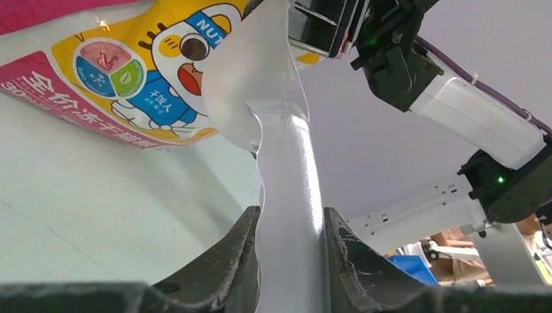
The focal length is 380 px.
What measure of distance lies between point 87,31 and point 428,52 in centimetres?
31.8

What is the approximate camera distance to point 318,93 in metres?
0.801

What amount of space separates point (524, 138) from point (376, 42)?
226mm

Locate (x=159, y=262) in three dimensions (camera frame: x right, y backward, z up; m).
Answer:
(-0.135, -0.451, -0.125)

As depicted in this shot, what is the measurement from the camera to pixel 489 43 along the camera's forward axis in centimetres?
70.7

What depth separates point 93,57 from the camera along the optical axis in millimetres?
342

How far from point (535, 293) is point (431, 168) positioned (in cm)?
88.8

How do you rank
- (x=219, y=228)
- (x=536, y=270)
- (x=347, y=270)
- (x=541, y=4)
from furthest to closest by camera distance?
(x=536, y=270) → (x=541, y=4) → (x=219, y=228) → (x=347, y=270)

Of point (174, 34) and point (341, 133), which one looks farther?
point (341, 133)

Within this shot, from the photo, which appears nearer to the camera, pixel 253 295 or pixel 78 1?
pixel 253 295

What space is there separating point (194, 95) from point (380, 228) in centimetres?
33.6

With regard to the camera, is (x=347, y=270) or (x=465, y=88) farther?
(x=465, y=88)

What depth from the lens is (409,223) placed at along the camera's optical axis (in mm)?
532

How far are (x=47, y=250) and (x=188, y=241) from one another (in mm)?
185

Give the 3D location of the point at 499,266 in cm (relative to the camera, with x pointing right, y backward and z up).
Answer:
(63.7, -103.3, -31.3)

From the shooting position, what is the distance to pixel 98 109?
387mm

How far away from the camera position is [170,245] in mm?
479

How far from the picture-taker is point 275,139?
5.87 inches

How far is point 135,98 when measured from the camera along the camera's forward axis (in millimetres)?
372

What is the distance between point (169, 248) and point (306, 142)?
1.230 feet

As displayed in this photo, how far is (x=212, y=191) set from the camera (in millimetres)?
616

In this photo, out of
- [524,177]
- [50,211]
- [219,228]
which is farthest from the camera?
[219,228]

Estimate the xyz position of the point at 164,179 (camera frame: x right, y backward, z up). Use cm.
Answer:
(-15.2, -53.0, -3.2)
